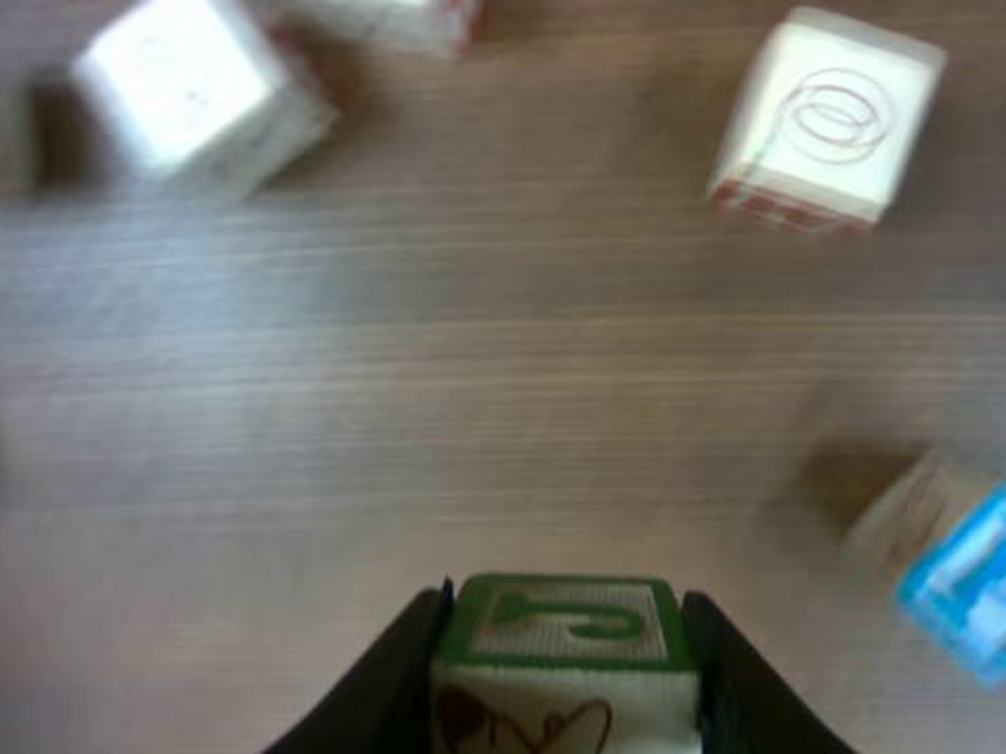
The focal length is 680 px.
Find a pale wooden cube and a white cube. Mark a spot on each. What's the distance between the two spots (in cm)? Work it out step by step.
Pale wooden cube: pixel (564, 671), depth ≈ 7.1 cm
White cube: pixel (839, 86), depth ≈ 12.5 cm
Gap in the image plane ≈ 9.8 cm
Depth gap = 12.5 − 7.1 = 5.4 cm
Total distance = √(gap in the image plane² + depth gap²) = √(9.8² + 5.4²) = 11.2 cm
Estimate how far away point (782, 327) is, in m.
0.161
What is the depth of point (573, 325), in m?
0.164
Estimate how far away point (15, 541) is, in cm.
17.8
